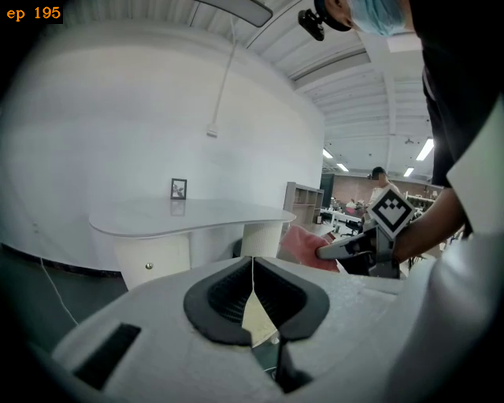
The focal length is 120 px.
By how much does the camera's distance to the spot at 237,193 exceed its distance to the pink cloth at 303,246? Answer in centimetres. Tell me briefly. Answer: 87.4 cm behind.
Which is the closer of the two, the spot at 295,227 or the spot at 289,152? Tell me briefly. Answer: The spot at 295,227, it seems.
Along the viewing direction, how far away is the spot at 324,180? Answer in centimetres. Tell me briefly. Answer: Somewhere near 229.8 cm.
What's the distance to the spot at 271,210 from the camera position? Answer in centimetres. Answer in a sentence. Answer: The spot at 271,210 sits about 91.7 cm away.
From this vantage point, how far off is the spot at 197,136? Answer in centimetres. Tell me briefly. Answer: Depth: 82.5 cm.
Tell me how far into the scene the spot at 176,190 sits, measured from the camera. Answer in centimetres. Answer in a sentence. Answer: The camera is 79.2 cm from the spot at 176,190.
